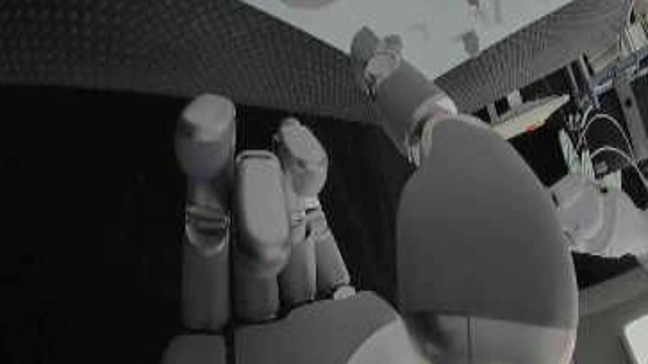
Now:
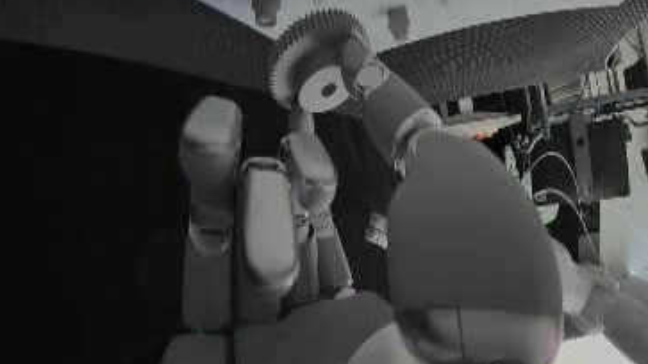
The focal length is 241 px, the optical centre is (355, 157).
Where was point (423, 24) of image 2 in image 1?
[484, 40]
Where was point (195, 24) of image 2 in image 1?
[331, 71]
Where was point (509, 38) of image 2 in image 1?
[545, 31]
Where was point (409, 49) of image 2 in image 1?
[473, 61]
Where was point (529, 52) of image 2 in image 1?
[562, 36]
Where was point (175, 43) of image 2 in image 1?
[309, 89]
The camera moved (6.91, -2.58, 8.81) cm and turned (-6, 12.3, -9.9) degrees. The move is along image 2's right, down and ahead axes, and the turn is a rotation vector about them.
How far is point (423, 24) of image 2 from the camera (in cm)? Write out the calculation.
Same point in image 1: (484, 40)
Lens distortion: too large to triangulate
Depth by eye ~ 23.1 cm
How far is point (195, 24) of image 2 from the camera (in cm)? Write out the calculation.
Same point in image 1: (331, 71)
Lens distortion: too large to triangulate
Depth by eye ~ 16.7 cm
